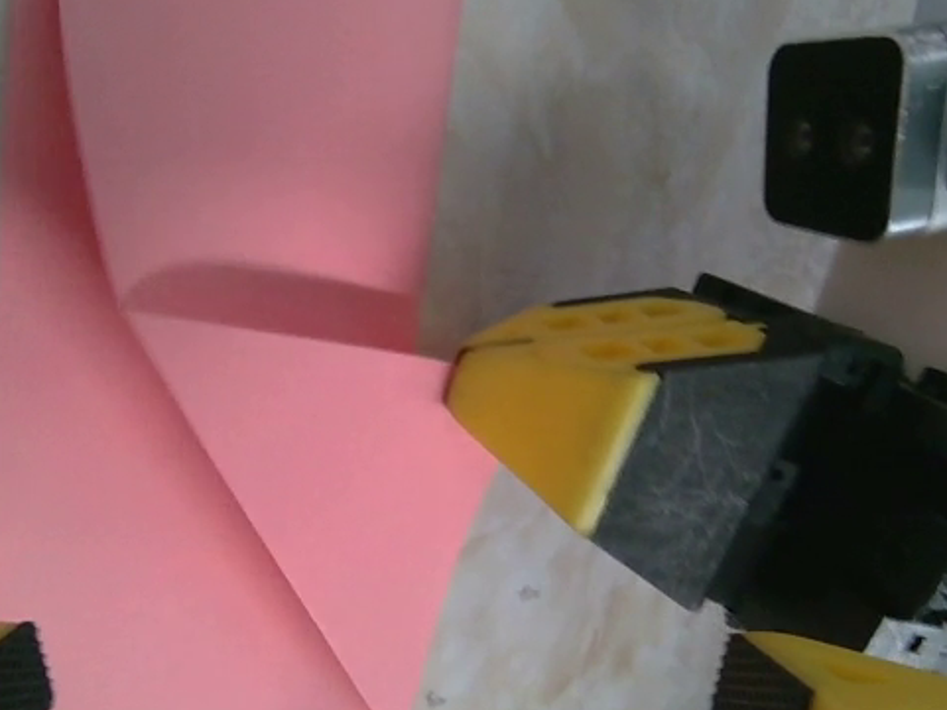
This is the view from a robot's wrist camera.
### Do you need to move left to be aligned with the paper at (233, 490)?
Yes

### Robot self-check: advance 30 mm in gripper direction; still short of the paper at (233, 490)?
Yes

